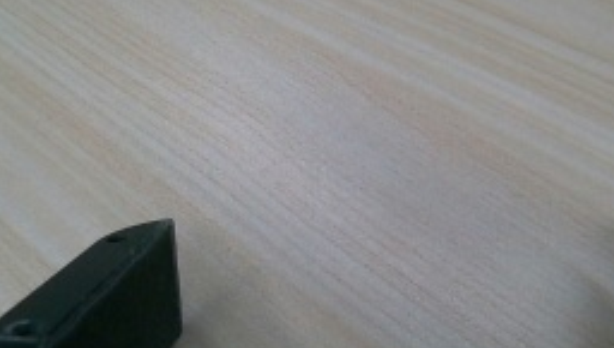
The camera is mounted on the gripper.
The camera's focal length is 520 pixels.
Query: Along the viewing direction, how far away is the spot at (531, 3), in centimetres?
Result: 14.1 centimetres.
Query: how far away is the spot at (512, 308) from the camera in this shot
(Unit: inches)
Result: 3.8 inches.
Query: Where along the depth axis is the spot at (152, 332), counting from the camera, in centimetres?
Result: 7.7 centimetres.
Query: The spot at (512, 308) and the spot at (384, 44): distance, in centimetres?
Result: 7.4 centimetres.
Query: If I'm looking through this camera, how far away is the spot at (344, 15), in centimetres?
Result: 14.3 centimetres.
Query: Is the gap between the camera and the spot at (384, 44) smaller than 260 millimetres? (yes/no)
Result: Yes.
